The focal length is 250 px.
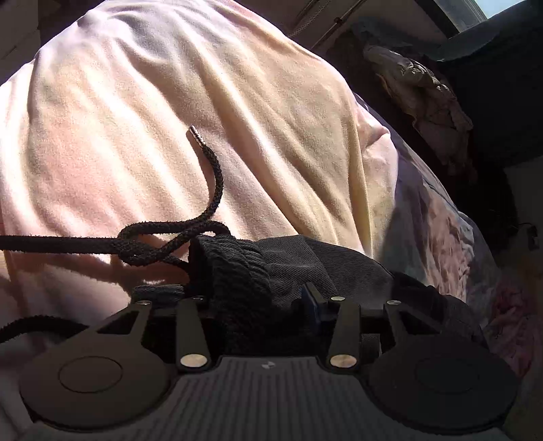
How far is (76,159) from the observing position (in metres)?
0.131

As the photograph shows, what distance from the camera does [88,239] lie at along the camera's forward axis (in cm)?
11.4

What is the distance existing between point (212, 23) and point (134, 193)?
0.222m

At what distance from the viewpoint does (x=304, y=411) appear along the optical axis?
43 mm

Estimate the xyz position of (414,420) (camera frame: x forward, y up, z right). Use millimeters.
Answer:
(35, -41, 31)

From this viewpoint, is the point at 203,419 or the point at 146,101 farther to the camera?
the point at 146,101

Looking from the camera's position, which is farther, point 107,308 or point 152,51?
point 152,51

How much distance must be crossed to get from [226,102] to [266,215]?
11.1cm

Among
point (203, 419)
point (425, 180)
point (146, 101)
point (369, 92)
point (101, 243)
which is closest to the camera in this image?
point (203, 419)

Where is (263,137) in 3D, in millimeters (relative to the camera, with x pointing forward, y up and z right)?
(228, 83, -5)

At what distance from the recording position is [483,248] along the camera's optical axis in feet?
1.993

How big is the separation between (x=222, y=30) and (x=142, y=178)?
8.08 inches

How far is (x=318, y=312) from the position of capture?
9.9 centimetres

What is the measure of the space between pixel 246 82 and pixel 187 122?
79 mm

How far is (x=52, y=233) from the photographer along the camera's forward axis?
0.112 meters

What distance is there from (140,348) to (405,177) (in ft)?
1.437

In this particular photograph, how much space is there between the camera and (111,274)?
128 millimetres

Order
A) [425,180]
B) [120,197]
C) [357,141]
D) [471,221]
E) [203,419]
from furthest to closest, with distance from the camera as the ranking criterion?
[471,221]
[425,180]
[357,141]
[120,197]
[203,419]

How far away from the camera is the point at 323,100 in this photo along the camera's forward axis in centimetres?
26.8

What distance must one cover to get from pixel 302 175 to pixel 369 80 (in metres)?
0.895

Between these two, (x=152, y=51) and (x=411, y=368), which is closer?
(x=411, y=368)

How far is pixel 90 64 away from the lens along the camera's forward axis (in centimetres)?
14.5

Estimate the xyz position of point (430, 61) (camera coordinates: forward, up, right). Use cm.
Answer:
(86.0, 81.4, 79.5)
